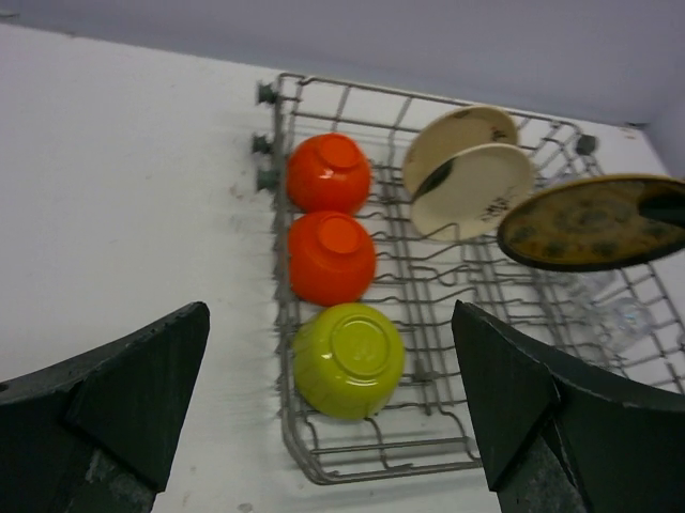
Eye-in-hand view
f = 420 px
If the gripper moves 10 centimetres in the direction it points, is it still short of the orange bowl located at (x=332, y=250), or not? Yes or no?
Answer:
yes
I need the approach-axis distance from the fingertips to the yellow-green bowl located at (x=348, y=350). Roughly is fine.
Answer:
11 centimetres
How far left or right of the fingertips is the round beige plate located at (x=462, y=202)? Roughly is fine.
Answer:
right: 15 centimetres
How far is the round beige plate located at (x=462, y=202) beyond where the jaws currently end, along the gripper axis? Roughly is fine.
Answer:
31 centimetres
